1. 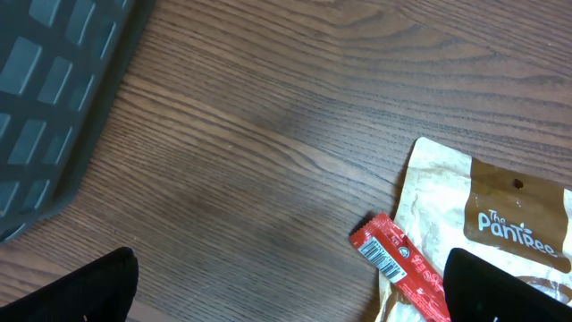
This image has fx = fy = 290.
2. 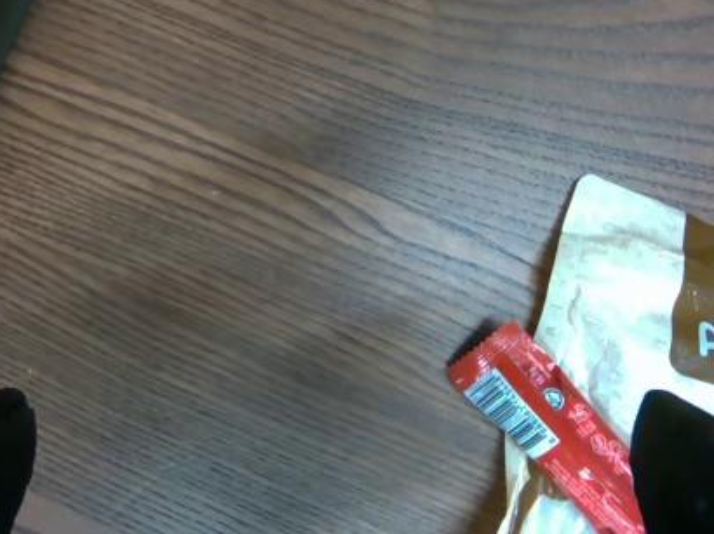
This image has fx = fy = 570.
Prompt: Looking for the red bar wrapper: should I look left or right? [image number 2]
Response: Right

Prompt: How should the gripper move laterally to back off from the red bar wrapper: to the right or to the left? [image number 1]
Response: Left

